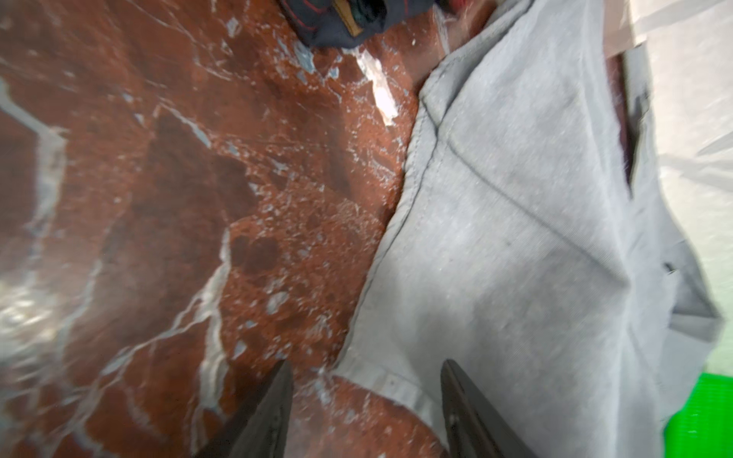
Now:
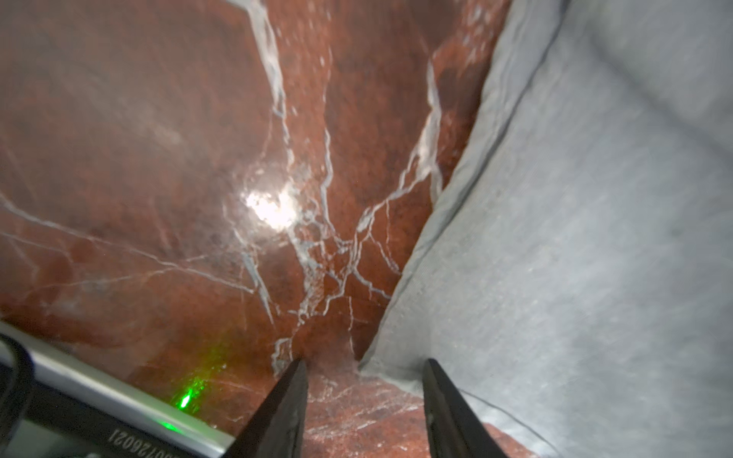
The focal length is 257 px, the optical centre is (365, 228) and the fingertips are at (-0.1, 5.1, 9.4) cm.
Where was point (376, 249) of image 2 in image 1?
[123, 397]
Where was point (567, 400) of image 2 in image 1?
out of view
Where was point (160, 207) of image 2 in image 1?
out of view
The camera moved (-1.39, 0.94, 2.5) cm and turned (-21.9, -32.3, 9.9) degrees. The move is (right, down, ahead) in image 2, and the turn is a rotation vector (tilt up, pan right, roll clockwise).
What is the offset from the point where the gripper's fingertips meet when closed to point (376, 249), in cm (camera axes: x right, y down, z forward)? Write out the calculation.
In image 1: (123, 397)
Lens distortion: small, but non-square pixels can throw off triangulation
Estimated depth ≈ 8.4 cm
Right of the camera = (x − centre x) × depth / focal length = (376 − 365) × 8.4 / 257 = 0.4 cm
Down from the camera = (y − centre y) × depth / focal length = (249 − 228) × 8.4 / 257 = 0.7 cm
Offset = (right, down, depth) − fingertips = (0.4, 0.7, 8.4) − (-0.1, 5.1, 9.4) = (0.5, -4.4, -1.0) cm
Would closing now pinch that exact spot? no
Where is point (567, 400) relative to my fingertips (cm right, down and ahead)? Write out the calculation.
In image 1: out of view, so can't triangulate
Estimated depth ≈ 10.6 cm
Right of the camera ≈ 8.4 cm
Down from the camera ≈ 6.7 cm
Offset = (right, down, depth) − fingertips = (8.4, 6.7, 10.6) − (-0.1, 5.1, 9.4) = (8.5, 1.6, 1.2) cm
Would closing now pinch that exact spot? no
